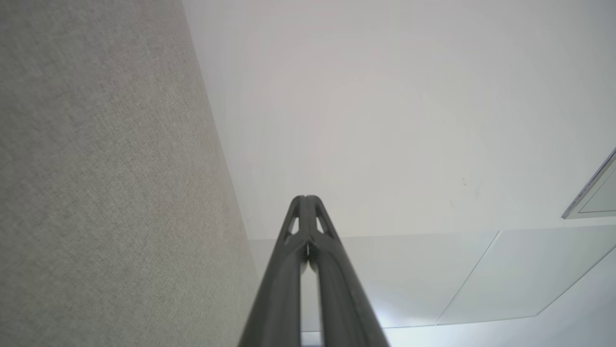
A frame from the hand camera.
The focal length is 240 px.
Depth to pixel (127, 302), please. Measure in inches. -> Approx. 7 in
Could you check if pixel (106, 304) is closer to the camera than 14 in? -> Yes
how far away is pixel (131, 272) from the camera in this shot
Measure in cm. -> Approx. 18 cm
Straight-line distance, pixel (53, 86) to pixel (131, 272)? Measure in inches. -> Approx. 5 in
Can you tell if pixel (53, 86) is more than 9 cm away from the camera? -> Yes
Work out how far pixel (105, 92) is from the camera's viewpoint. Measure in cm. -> Approx. 16 cm
